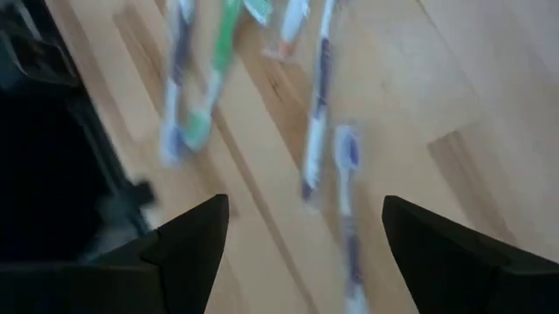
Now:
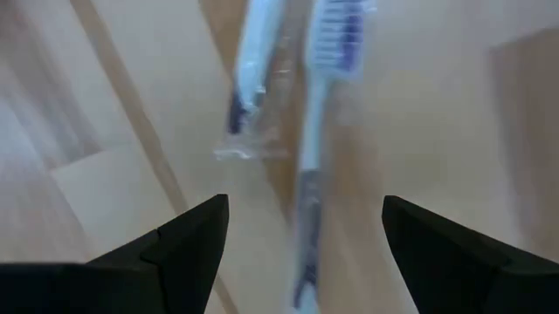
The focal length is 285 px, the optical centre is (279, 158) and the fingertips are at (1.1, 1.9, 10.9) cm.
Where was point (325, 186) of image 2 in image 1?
[356, 223]
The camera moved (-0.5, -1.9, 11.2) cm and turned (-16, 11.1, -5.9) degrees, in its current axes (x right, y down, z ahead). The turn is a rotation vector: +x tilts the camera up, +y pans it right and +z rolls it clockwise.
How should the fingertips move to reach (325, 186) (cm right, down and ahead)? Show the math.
Match in image 1: (356, 223)
Lens distortion: small
Without the rotation = (356, 223) rotated by (16, -11.1, 5.9) degrees = (295, 146)
Parallax in y = 146 - 186 = -40 px
Pixels from centre = 146 - 158 = -12 px
Depth = (focal length * move down - pixels from centre * move ahead) / parallax = (285 * (-1.9) - (-12) * 11.2) / (-40) = (-541.5 - (-134.4)) / (-40) = -407.1 / (-40) = 10.2 cm
Right of the camera = (x - centre x) * depth / focal length = (325 - 279) * 10.2 / 285 = 1.6 cm
Down from the camera = (y - centre y) * depth / focal length = (186 - 158) * 10.2 / 285 = 1.0 cm
From the fingertips = (right, down, depth) - fingertips = (1.6, 1.0, 10.2) - (1.1, 1.9, 10.9) = (0.5, -0.9, -0.7) cm
Is that point where the fingertips would close? maybe
